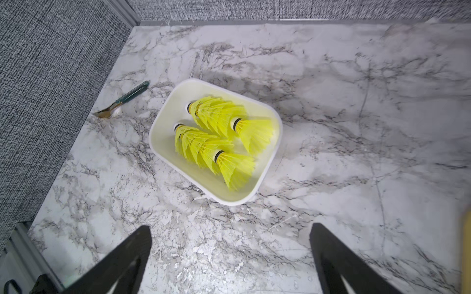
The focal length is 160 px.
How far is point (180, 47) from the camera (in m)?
0.49
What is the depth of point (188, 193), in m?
0.34
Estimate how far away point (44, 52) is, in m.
0.47
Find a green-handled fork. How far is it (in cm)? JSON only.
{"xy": [122, 102], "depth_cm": 48.8}
